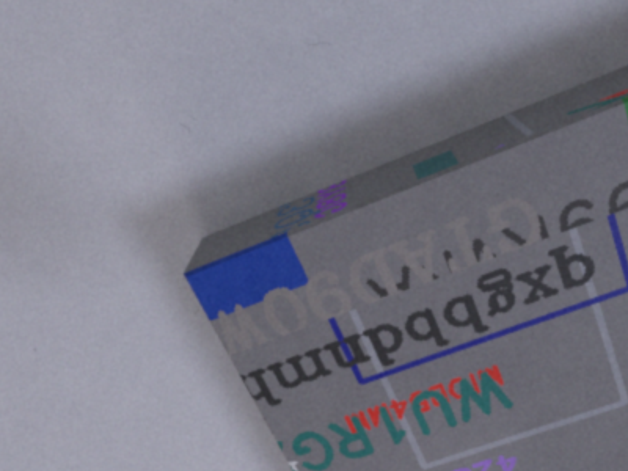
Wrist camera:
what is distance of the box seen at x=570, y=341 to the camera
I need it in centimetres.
Looks like 14.5 cm.

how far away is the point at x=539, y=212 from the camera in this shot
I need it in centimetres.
The depth is 13.5 cm.

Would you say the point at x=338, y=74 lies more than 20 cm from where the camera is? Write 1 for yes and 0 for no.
0

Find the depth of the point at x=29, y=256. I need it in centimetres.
Looks like 16.8 cm.

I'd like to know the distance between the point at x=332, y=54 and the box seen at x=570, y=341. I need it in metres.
Roughly 0.082 m.

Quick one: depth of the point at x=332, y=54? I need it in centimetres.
Its depth is about 14.8 cm.

